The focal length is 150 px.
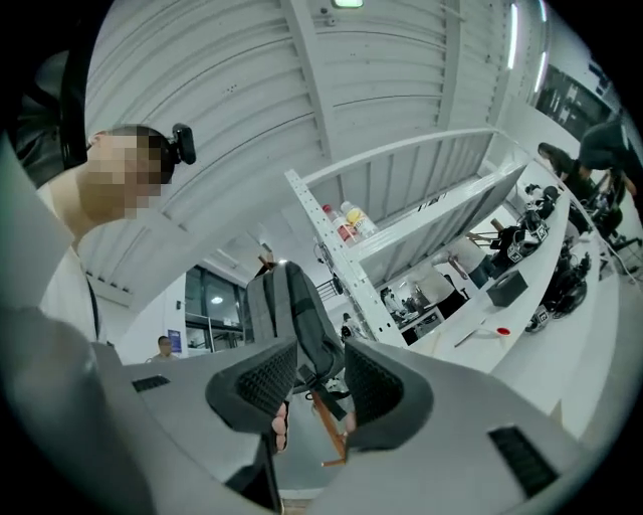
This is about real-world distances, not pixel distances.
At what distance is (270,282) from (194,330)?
4.62 meters

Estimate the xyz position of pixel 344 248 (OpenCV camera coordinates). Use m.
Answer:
(0.063, -0.029, 0.421)

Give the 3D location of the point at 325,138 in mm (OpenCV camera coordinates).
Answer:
(35, -1174, 1248)

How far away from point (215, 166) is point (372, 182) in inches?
55.62

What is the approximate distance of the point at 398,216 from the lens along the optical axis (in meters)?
1.11

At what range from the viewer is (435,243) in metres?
0.82

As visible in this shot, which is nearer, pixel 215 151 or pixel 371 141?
pixel 215 151

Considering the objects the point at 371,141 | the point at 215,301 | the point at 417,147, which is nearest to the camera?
the point at 417,147

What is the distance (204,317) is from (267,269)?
4444mm

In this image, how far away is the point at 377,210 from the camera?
99.5 centimetres

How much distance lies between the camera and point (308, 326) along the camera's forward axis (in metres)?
0.40

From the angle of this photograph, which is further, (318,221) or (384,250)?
(318,221)

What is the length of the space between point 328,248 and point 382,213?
0.80 m

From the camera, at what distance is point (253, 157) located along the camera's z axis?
1.25 metres

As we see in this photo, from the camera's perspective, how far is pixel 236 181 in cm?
134.8

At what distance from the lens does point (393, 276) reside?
903 millimetres

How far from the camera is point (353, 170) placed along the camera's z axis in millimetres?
666

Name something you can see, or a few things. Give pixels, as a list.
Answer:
- coat rack (329, 423)
